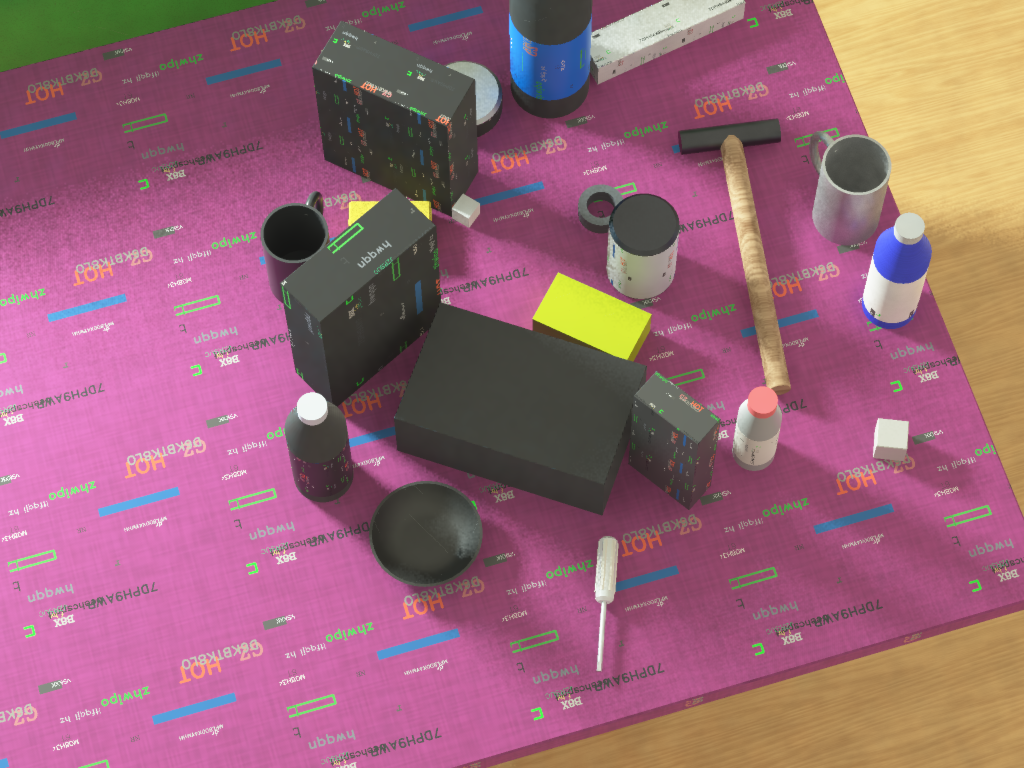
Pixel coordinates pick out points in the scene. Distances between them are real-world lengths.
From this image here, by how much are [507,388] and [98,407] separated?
1.451ft

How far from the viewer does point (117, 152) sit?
122.85 inches

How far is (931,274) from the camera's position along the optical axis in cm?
406.6

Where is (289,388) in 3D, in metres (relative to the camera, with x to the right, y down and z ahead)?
(-0.236, 0.005, 3.001)

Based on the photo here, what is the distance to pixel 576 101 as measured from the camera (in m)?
3.124

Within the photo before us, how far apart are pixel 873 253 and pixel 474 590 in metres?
0.543

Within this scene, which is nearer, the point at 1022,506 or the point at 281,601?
the point at 281,601

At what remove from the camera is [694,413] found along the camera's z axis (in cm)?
279.5

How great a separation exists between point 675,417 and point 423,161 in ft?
1.393

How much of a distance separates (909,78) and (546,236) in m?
1.290

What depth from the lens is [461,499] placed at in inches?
115.10

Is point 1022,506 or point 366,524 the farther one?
point 1022,506

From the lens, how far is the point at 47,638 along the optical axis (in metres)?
2.886

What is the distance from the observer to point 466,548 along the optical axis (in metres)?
2.913

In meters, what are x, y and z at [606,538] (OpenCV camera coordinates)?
(0.097, 0.159, 2.907)

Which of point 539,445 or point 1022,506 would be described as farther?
point 1022,506

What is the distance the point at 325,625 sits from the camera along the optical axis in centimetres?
289.0
